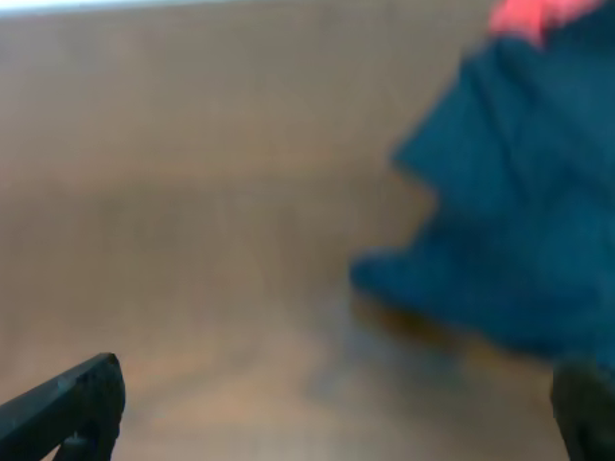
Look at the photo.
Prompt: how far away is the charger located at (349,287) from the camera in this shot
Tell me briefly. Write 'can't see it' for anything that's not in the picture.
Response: can't see it

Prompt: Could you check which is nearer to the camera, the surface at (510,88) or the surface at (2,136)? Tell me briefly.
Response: Should be the surface at (510,88).

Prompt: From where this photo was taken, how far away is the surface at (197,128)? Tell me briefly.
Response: I'd say 47.1cm.

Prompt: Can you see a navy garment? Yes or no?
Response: Yes

